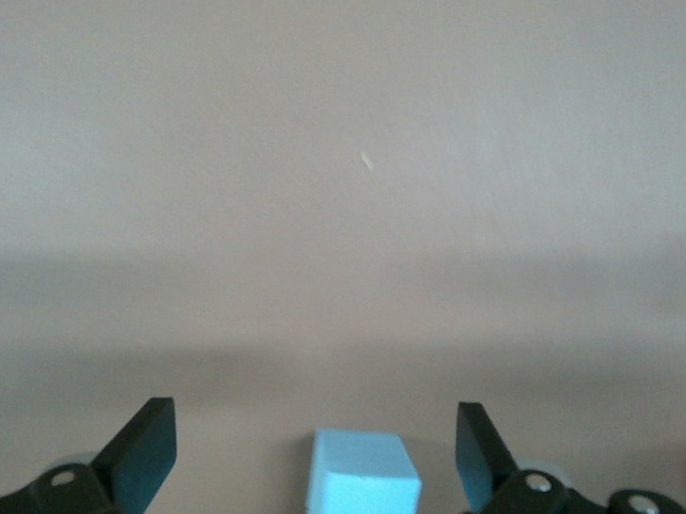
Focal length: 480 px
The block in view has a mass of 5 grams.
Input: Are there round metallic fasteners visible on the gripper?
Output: Yes, there are.
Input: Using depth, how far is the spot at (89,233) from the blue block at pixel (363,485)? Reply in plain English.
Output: Straight line: 22.8 cm.
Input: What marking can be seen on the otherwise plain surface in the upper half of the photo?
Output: A small, pale, elongated mark is visible on the surface.
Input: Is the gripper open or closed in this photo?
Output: It is open.
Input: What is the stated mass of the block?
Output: 5 grams.
